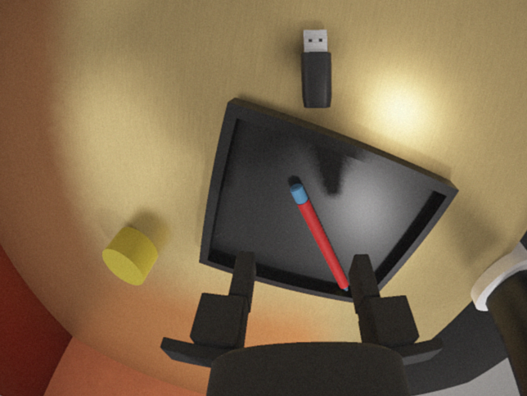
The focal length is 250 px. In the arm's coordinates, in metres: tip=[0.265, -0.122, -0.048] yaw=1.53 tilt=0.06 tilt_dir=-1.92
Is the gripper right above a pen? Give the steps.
Pen: at (318, 234)
Going straight down, the gripper lands at: (305, 217)
Offset right in the picture: about 0.009 m
Offset up in the picture: about -0.008 m
Picture right, in the arm's axes = (cos(yaw), sin(yaw)) = (cos(1.53), sin(1.53)) = (0.041, 0.999)
Picture up, in the arm's axes = (-sin(yaw), cos(yaw)) = (-0.999, 0.041)
Move = offset right * picture right + offset up * picture up = 0.009 * (0.041, 0.999) + (-0.008) * (-0.999, 0.041) = (0.008, 0.009) m
Goal = tip + move = (0.265, -0.122) + (0.008, 0.009) = (0.273, -0.113) m
Length of the move = sqrt(0.008^2 + 0.009^2) = 0.012 m
Lined up (within 0.02 m)? 0.012 < 0.02, so yes
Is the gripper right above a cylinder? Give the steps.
Cylinder: at (130, 256)
Going straight down, the gripper lands at: (305, 217)
Offset right in the picture: about -0.143 m
Offset up in the picture: about -0.042 m
Picture right, in the arm's axes = (cos(yaw), sin(yaw)) = (cos(1.53), sin(1.53)) = (0.041, 0.999)
Picture up, in the arm's axes = (-sin(yaw), cos(yaw)) = (-0.999, 0.041)
Move = offset right * picture right + offset up * picture up = -0.143 * (0.041, 0.999) + (-0.042) * (-0.999, 0.041) = (0.036, -0.145) m
Goal = tip + move = (0.265, -0.122) + (0.036, -0.145) = (0.301, -0.267) m
Length of the move = sqrt(0.036^2 + (-0.145)^2) = 0.149 m
Lined up (within 0.02 m)? 0.149 >= 0.02, so no
